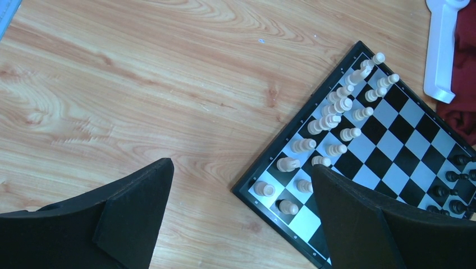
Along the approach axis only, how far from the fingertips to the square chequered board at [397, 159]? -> 4.3 inches
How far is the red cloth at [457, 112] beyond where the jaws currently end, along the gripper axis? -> 6.8 inches
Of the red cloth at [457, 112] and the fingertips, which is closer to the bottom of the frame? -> the fingertips
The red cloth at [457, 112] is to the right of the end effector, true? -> yes
